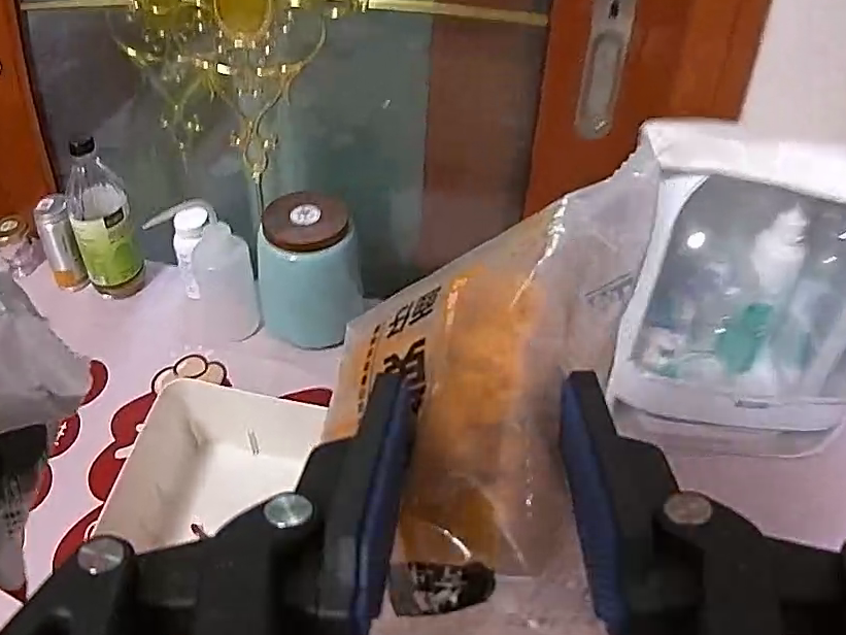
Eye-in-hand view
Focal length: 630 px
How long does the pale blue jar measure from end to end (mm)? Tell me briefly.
End to end, the pale blue jar spans about 164 mm.
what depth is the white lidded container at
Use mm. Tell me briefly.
The depth of the white lidded container is 482 mm.
